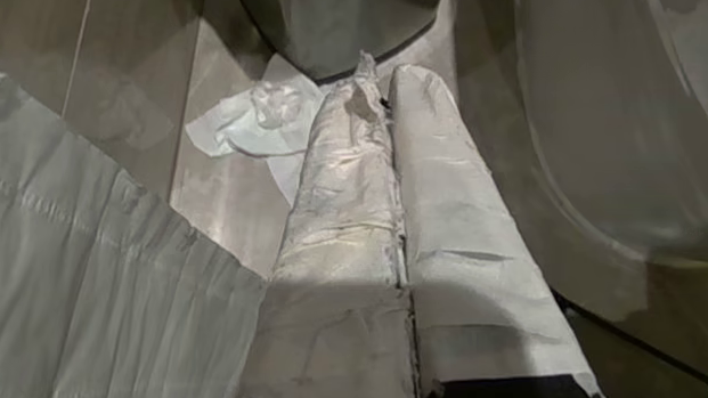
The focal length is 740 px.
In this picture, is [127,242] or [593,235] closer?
[127,242]

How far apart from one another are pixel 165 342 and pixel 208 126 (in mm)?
435

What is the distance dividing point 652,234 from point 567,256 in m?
0.079

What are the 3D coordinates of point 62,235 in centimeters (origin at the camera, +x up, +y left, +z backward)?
(-1.0, 8.4, -21.0)

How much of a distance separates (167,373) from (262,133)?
0.421 m

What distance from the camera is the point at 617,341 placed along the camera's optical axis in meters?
0.679

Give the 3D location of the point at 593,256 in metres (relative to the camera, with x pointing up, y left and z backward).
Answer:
(-0.052, -0.221, -0.707)

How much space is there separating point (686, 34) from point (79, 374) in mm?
301

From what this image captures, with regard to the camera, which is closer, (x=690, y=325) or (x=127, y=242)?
(x=127, y=242)

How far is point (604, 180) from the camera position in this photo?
66.7 cm

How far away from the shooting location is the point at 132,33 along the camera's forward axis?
0.569 meters

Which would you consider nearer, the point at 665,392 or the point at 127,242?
the point at 127,242

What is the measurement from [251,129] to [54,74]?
0.322 m

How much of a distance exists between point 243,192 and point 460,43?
272mm

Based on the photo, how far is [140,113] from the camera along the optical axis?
616mm

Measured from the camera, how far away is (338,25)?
65.4 centimetres

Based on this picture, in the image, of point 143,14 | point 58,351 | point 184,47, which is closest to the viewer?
point 58,351

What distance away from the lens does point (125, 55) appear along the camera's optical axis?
564 millimetres

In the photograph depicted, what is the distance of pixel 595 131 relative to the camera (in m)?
0.643

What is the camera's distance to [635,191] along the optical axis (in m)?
0.636

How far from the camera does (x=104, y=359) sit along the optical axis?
0.265 meters

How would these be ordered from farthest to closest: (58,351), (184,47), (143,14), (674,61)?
(184,47) → (143,14) → (674,61) → (58,351)

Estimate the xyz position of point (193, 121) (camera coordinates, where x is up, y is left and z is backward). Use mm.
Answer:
(80, 167, -753)
